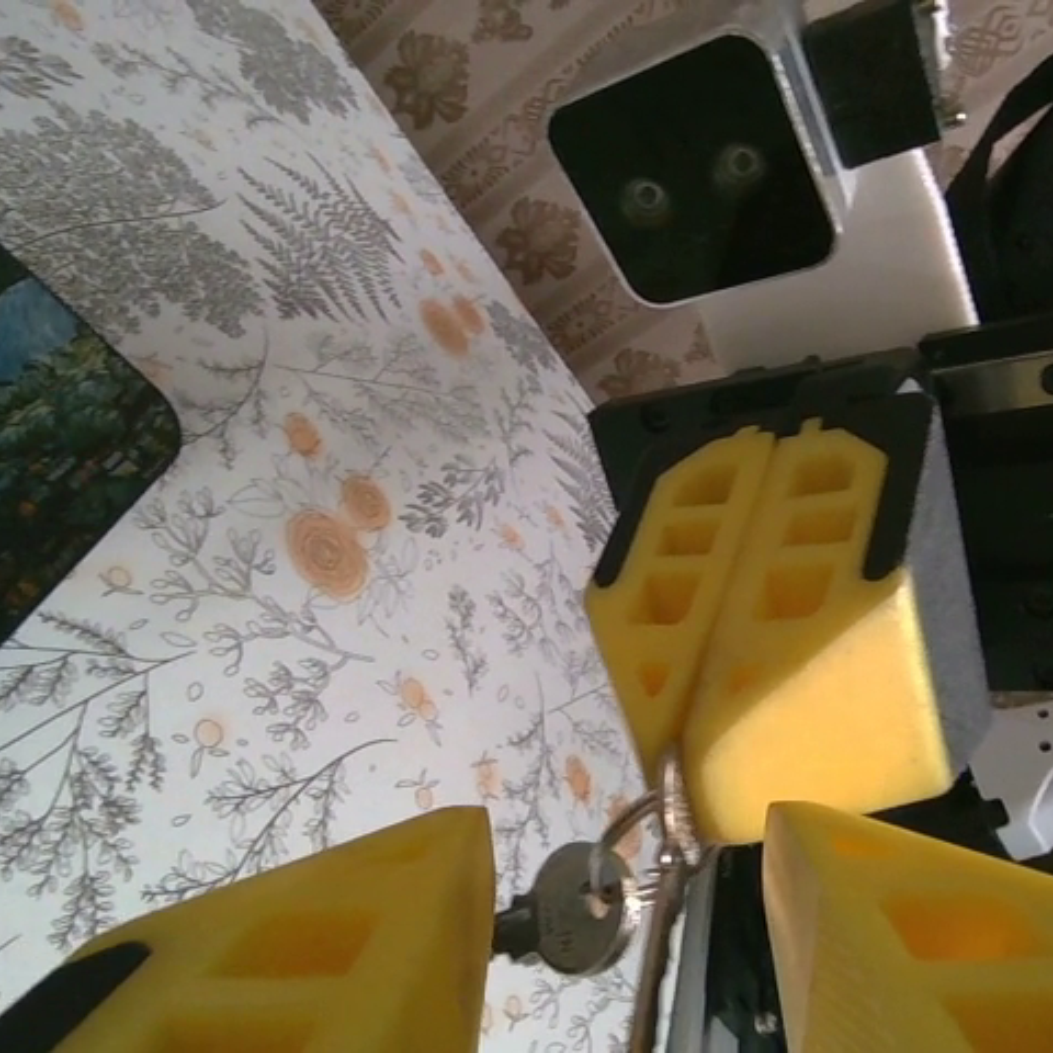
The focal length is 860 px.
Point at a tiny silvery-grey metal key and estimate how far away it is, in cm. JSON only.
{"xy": [567, 926], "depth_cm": 10.8}
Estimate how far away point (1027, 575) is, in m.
0.15
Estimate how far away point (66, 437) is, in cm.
18.0
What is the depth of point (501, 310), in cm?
59.5
